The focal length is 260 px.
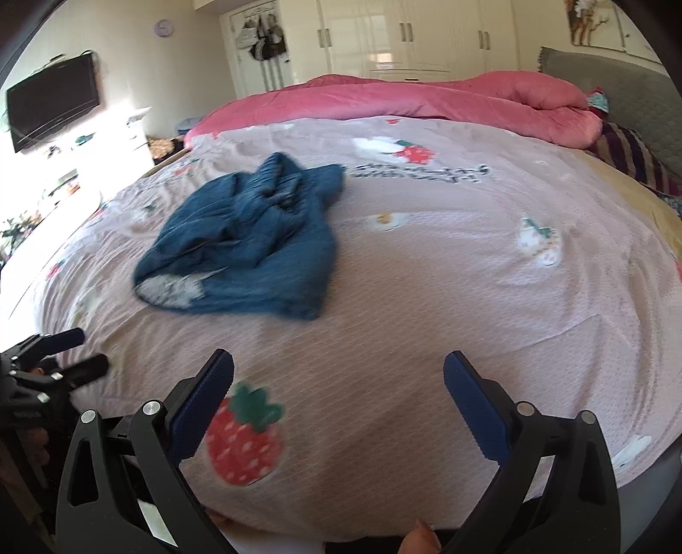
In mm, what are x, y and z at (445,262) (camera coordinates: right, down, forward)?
(80, -14, 185)

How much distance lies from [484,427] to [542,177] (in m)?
0.391

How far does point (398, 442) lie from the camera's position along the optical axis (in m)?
0.109

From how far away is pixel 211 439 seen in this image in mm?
126

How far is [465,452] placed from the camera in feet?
0.324

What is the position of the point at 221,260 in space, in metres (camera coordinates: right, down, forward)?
(-0.098, -0.017, 0.203)

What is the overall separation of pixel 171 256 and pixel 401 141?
419 mm

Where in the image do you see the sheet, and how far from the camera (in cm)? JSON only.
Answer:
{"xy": [426, 277], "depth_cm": 17.8}

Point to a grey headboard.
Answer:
(617,85)

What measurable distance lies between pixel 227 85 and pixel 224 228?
3587 mm

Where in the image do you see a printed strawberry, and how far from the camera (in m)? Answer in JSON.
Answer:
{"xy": [242, 443], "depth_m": 0.122}

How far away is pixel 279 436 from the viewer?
12.2 centimetres

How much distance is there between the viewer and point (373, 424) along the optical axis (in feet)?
0.384

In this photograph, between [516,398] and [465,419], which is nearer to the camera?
[465,419]

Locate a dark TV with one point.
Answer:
(53, 99)

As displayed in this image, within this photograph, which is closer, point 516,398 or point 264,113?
point 516,398

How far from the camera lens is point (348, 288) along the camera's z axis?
18.3 centimetres

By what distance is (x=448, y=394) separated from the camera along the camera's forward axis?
0.118m

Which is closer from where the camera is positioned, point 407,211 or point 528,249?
point 528,249

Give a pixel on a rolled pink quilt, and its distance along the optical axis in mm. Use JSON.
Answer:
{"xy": [426, 102], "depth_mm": 565}

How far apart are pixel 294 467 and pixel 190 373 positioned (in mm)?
94

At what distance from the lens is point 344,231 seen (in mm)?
238
